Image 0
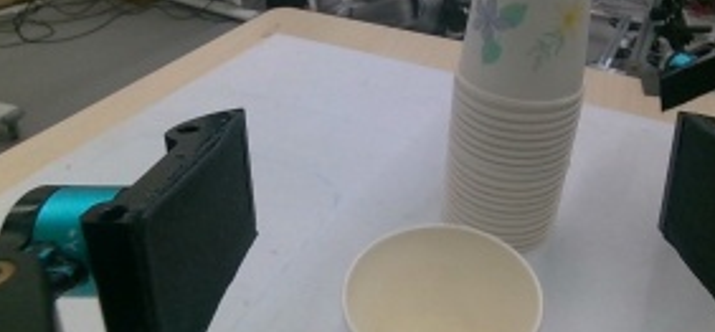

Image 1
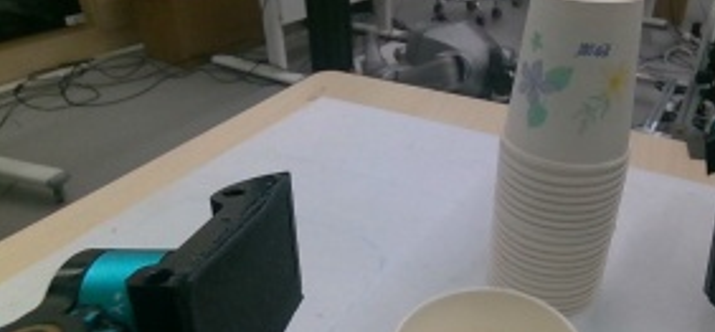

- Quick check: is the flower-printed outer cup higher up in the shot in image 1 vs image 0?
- No
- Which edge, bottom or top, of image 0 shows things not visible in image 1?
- Bottom
